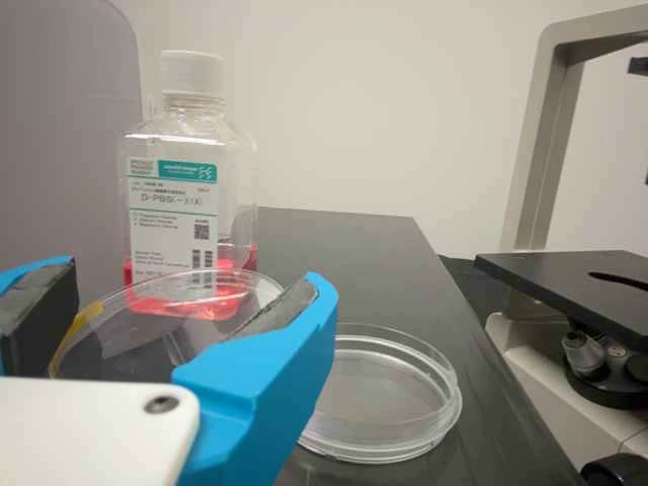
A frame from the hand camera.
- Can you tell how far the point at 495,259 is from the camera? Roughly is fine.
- approximately 15 in
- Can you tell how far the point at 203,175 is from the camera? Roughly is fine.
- approximately 10 in
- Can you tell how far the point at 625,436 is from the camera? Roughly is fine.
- approximately 12 in
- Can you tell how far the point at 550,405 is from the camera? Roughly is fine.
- approximately 14 in
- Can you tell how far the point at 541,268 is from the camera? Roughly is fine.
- approximately 15 in
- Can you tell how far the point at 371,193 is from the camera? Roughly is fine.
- approximately 43 in
